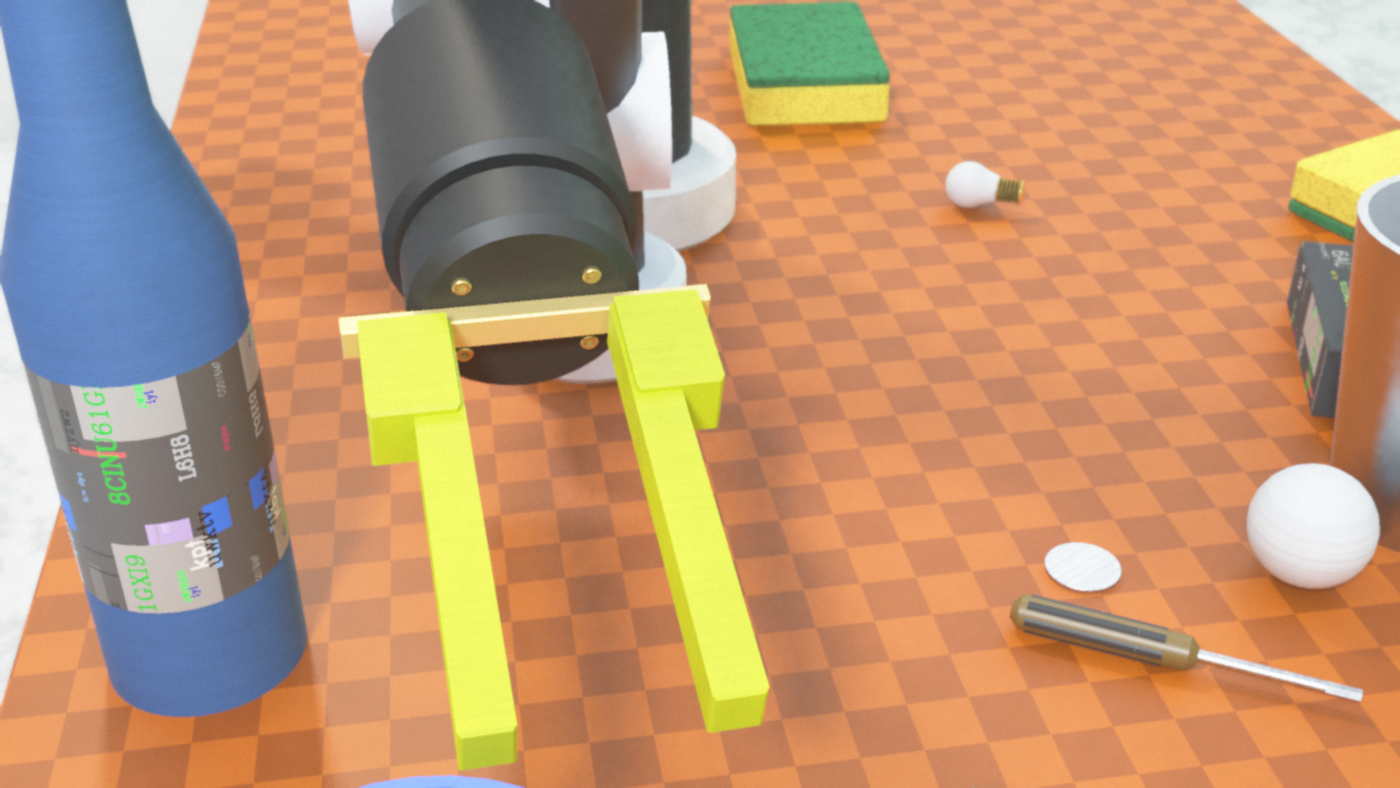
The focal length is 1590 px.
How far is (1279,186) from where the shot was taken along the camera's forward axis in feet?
2.521

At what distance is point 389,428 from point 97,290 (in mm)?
82

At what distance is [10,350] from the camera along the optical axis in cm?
241.7

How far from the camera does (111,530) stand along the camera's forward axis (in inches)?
16.97

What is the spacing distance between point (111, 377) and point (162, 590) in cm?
7.0

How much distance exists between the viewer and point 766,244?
0.720m

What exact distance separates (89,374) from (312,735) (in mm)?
126

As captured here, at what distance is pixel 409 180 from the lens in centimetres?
41.9

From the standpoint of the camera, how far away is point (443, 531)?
0.360m

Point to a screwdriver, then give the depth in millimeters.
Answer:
(1146, 642), 479 millimeters

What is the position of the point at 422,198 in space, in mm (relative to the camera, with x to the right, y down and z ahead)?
(-73, -52, 420)

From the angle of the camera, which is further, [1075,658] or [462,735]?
[1075,658]

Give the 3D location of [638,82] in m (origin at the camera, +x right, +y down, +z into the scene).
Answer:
(-0.022, -0.112, 0.571)

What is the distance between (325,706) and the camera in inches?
18.54

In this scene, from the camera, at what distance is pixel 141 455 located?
0.417m

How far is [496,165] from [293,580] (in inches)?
5.85

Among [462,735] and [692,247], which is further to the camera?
[692,247]

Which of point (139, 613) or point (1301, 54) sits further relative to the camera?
point (1301, 54)

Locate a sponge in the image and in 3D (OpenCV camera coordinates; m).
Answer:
[807, 64], at (0.056, -0.173, 0.832)
